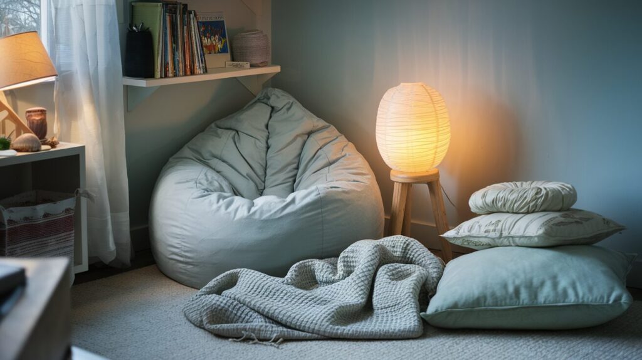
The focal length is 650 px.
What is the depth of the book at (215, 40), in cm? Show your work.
Endpoints: (209, 12), (219, 67)
True span ≈ 28.0 cm
Span in pixels = sqrt((219 - 209)^2 + (67 - 12)^2) = 56 px
Depth = focal length * true span / span in pixels = 650 * 28.0 / 56 = 325.0 cm
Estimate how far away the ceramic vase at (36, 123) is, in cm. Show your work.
Endpoints: (39, 107), (41, 140)
True span ≈ 11.9 cm
Span in pixels = sqrt((41 - 39)^2 + (140 - 107)^2) = 33 px
Depth = focal length * true span / span in pixels = 650 * 11.9 / 33 = 234.4 cm
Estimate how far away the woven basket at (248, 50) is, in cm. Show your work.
Endpoints: (231, 48), (270, 48)
True span ≈ 19.9 cm
Span in pixels = 270 - 231 = 39 px
Depth = focal length * true span / span in pixels = 650 * 19.9 / 39 = 331.7 cm
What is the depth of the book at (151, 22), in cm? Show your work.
Endpoints: (155, 0), (155, 78)
True span ≈ 33.3 cm
Span in pixels = 78 - 0 = 78 px
Depth = focal length * true span / span in pixels = 650 * 33.3 / 78 = 277.5 cm
